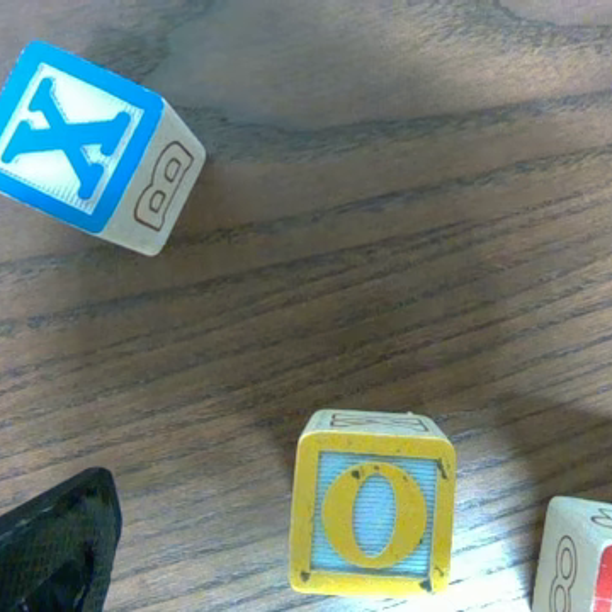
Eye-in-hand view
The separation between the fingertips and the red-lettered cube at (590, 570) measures 0.05 metres.
